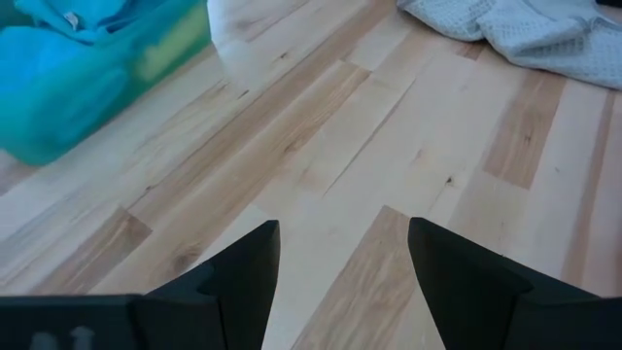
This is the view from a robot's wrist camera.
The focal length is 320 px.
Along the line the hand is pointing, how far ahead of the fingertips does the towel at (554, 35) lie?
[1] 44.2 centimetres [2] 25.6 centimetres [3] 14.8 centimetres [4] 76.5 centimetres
[2]
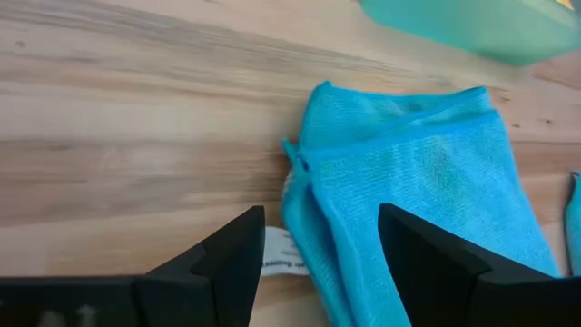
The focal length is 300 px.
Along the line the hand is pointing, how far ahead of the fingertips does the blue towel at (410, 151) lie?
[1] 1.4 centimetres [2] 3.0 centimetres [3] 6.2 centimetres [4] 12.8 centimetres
[3]
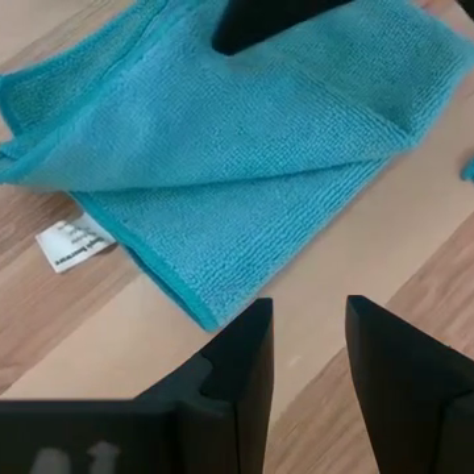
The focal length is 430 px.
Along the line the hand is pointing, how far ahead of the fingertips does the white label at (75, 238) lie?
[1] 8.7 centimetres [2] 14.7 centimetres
[1]
